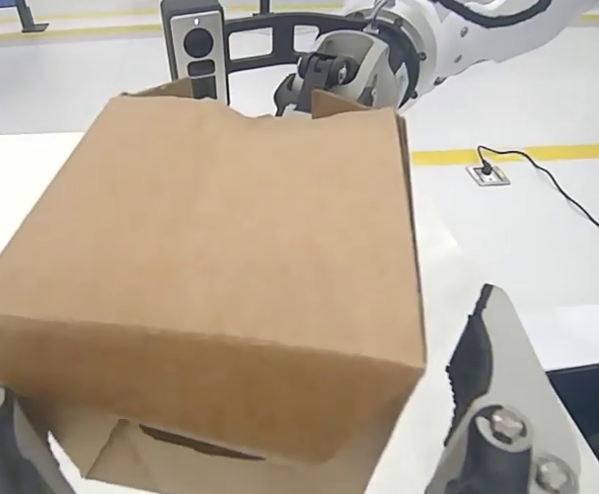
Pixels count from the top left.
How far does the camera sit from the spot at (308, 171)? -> 9.4 cm
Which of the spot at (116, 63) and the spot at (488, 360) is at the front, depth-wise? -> the spot at (488, 360)
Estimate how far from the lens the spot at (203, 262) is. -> 8.0 cm
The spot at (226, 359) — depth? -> 7.5 cm
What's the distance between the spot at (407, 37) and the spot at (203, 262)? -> 26.8 cm
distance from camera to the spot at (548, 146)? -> 204.2 cm
